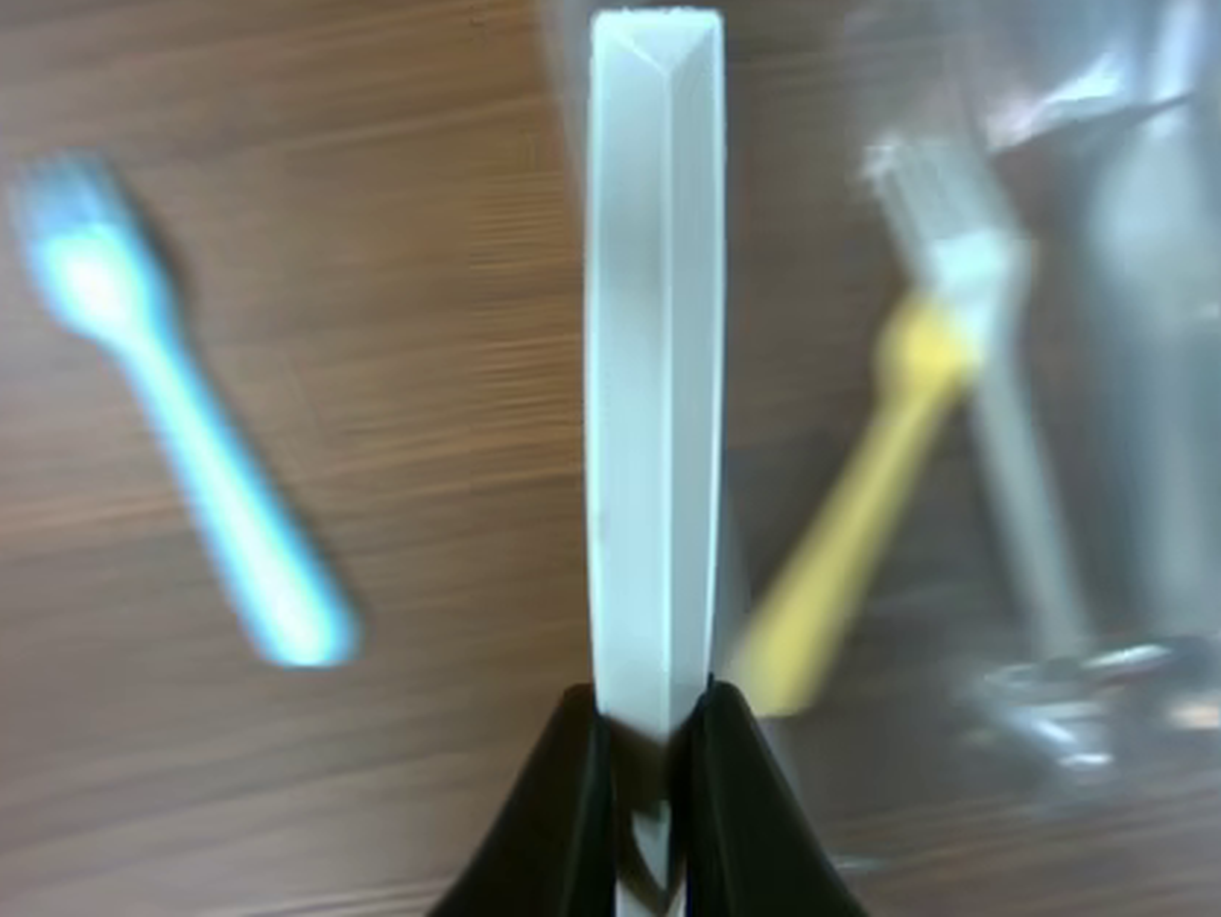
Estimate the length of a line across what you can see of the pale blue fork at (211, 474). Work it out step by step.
True span ≈ 16.0 cm
Opposite edges: (37, 164), (319, 665)
Span in pixels = √((319 - 37)² + (665 - 164)²) = 575 px
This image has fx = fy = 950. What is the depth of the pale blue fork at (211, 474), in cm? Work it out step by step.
Depth = focal length · true span / span in pixels = 950 · 16.0 / 575 = 26.4 cm
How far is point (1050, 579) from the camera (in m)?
0.30
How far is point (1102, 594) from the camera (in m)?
0.30
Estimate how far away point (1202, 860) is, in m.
0.32
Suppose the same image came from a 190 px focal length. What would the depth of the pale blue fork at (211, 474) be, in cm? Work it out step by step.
Depth = focal length · true span / span in pixels = 190 · 16.0 / 575 = 5.3 cm
